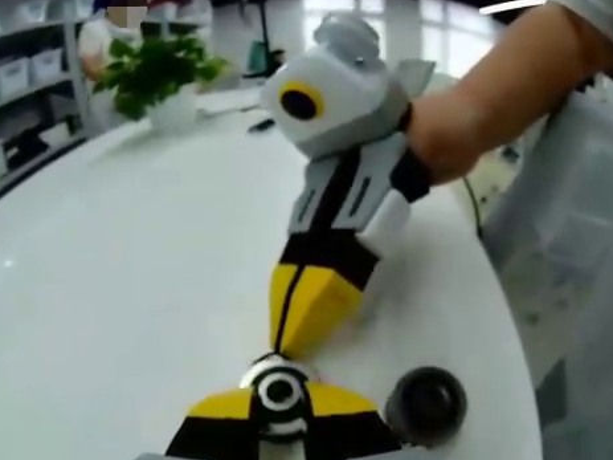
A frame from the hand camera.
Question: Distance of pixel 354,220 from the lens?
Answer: 5.5 in

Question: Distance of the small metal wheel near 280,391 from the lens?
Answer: 4.5 in

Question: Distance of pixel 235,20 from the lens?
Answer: 145.1 in

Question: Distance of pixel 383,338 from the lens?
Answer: 6.2 in

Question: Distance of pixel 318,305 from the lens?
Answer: 5.3 in

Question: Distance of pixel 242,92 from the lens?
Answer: 54.4 in

